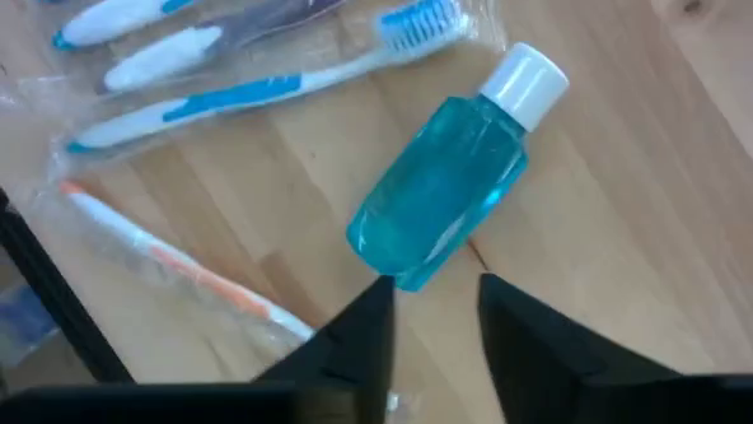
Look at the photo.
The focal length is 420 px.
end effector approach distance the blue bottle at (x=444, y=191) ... 39 millimetres
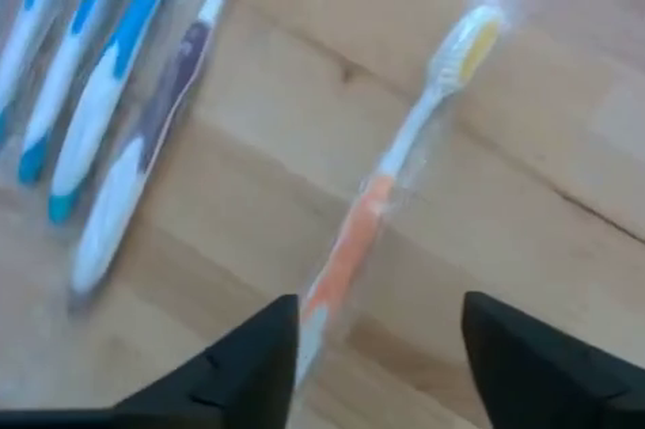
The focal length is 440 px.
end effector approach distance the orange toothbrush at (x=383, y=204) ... 58 millimetres
